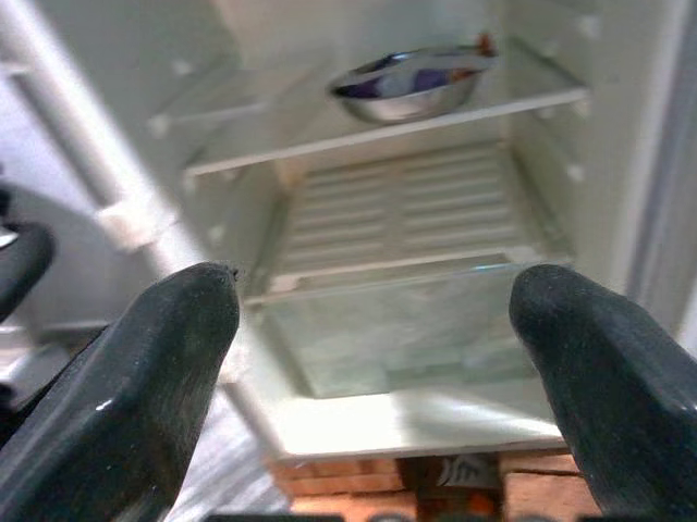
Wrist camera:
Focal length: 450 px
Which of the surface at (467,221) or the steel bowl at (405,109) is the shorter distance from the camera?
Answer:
steel bowl at (405,109)
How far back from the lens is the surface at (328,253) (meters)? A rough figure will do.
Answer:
0.55
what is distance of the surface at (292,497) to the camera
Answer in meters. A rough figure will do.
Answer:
0.75
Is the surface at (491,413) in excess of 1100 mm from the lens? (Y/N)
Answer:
N
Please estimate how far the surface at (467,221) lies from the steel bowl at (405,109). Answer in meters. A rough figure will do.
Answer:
0.18
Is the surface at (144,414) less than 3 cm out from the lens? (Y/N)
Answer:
N
